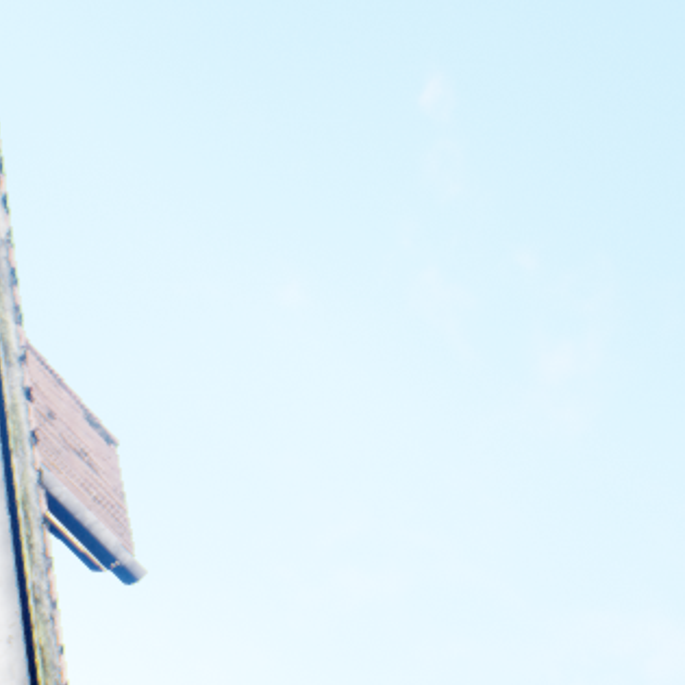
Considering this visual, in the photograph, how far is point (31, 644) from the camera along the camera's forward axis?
10.1 feet

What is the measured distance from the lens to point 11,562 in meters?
3.13

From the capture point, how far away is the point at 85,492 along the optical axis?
5342 millimetres

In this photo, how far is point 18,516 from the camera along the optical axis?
3.12m

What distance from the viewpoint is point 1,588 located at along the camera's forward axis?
3.06 meters

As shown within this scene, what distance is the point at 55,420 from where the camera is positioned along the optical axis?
19.3 ft

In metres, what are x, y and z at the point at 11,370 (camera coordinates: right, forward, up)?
(-1.54, 3.23, -0.15)

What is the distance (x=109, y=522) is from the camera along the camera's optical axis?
17.6ft

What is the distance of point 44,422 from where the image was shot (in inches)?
220

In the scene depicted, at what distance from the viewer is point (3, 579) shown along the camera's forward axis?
3078 millimetres
